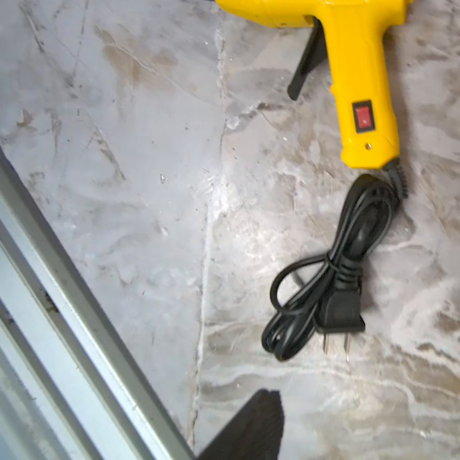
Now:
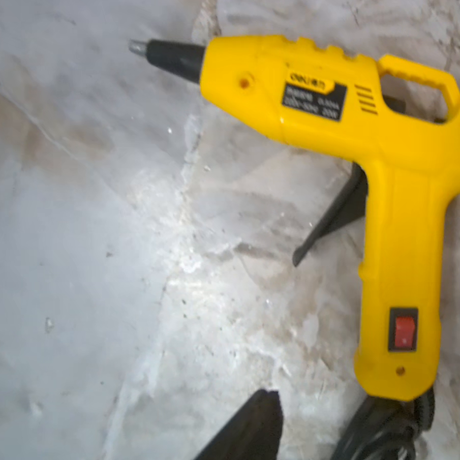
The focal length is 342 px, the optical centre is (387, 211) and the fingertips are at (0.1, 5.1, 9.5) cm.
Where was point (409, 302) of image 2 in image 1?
[364, 96]
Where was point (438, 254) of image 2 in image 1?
[379, 62]
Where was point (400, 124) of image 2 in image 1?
out of view
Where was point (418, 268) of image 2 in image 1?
[365, 72]
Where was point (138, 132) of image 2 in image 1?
[189, 49]
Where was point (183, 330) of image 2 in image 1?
[236, 167]
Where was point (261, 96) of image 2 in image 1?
out of view
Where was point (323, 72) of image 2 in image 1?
out of view
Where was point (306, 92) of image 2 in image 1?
out of view
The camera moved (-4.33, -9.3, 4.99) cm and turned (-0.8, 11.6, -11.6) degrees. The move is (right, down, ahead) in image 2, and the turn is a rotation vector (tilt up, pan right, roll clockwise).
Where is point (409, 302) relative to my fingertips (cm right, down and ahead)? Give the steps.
In image 1: (364, 96)
Lens distortion: small
Corrected for the turn = (364, 96) rotated by (0.8, -11.6, 11.6) degrees = (318, 78)
Shift in y = 78 - 302 = -224 px
Pixels from centre = 78 - 211 = -133 px
Depth = (focal length * move down - pixels from centre * move ahead) / shift = (342 * (-9.3) - (-133) * 4.99) / (-224) = (-3180.6 - (-663.67)) / (-224) = -2516.93 / (-224) = 11.2 cm
Right of the camera ≈ 0.7 cm
Down from the camera ≈ 2.8 cm
Offset = (right, down, depth) - fingertips = (0.7, 2.8, 11.2) - (0.1, 5.1, 9.5) = (0.6, -2.3, 1.7) cm
If I closed now, would that point be between the fingertips? no
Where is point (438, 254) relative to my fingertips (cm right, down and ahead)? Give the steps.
In image 1: (379, 62)
Lens distortion: small, but non-square pixels can throw off triangulation
Depth by eye ≈ 12.3 cm
Right of the camera ≈ 1.8 cm
Down from the camera ≈ 1.4 cm
Offset = (right, down, depth) - fingertips = (1.8, 1.4, 12.3) - (0.1, 5.1, 9.5) = (1.7, -3.7, 2.8) cm
If I closed now, would that point be between the fingertips? no
